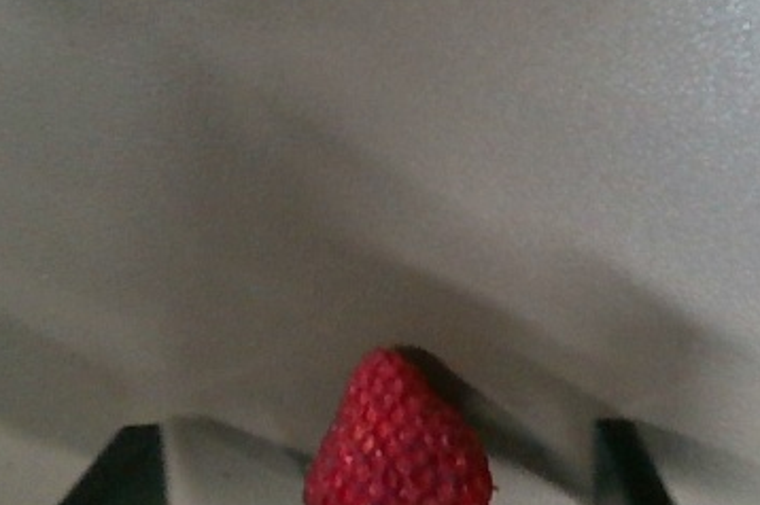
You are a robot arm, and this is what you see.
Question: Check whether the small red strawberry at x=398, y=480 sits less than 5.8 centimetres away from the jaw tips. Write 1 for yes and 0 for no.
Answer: 1

